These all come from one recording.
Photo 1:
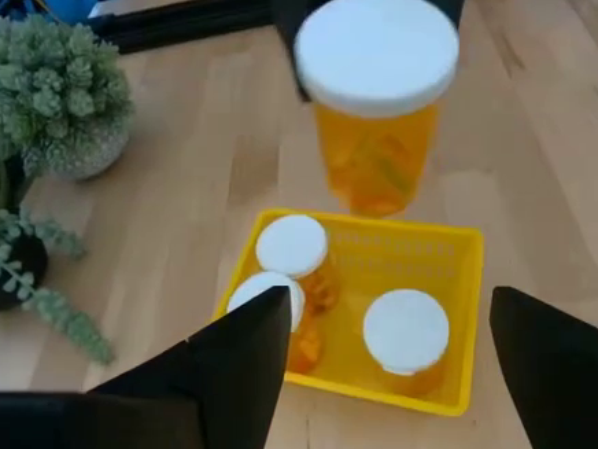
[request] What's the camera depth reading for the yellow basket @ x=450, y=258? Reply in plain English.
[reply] Around 28.5 cm.
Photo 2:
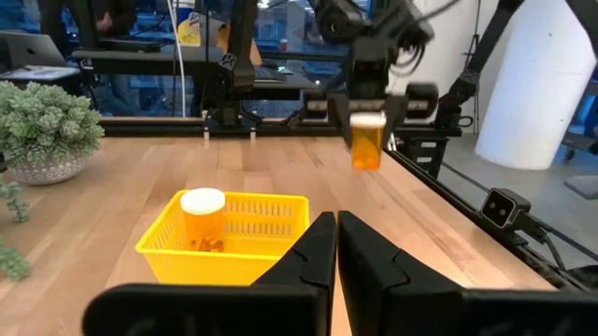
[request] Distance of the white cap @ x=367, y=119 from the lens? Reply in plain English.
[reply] Maybe 38.5 cm.
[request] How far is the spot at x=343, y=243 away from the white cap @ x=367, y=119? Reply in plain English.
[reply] About 32.2 cm apart.
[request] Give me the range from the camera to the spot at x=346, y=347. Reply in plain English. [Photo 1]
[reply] Roughly 29.8 cm from the viewpoint.
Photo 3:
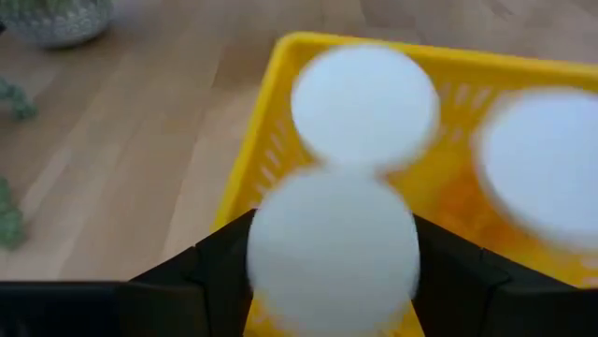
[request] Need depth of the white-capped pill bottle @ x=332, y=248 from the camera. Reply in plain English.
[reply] 7.9 cm or so.
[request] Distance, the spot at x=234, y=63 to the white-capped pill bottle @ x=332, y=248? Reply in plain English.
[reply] I get 23.0 cm.
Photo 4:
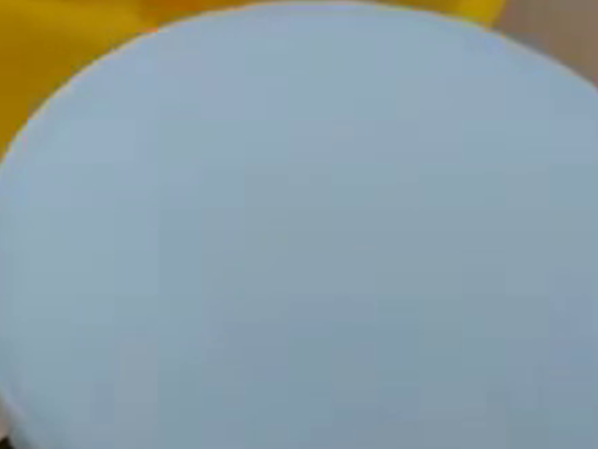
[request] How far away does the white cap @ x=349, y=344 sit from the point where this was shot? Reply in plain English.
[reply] Its depth is about 5.2 cm.
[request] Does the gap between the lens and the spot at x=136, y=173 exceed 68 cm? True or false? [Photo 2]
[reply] False
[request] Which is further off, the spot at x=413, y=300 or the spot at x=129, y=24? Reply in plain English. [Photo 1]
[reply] That would be the spot at x=129, y=24.
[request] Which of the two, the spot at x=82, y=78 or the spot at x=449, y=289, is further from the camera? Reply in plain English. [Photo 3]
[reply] The spot at x=82, y=78 is further away.
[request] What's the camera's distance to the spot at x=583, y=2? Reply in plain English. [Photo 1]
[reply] Close to 46.9 cm.
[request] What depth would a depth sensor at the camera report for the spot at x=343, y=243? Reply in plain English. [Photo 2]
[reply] 8.3 cm, roughly.
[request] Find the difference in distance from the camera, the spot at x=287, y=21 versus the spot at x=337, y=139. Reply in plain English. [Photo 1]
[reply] It's 2.3 cm farther away.
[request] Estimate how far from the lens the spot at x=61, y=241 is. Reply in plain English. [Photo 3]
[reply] Its depth is about 15.4 cm.
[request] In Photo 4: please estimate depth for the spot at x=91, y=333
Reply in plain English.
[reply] I'd estimate 5.1 cm.
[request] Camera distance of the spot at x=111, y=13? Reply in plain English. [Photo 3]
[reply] Estimated at 28.7 cm.
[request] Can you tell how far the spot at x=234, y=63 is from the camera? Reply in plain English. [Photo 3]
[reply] It's 26.6 cm away.
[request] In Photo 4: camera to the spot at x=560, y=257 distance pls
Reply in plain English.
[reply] Looks like 5.8 cm.
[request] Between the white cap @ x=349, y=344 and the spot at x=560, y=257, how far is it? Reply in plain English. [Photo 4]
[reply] Close to 1.5 cm.
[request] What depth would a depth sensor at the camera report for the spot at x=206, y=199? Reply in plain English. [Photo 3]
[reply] 17.0 cm from the camera.
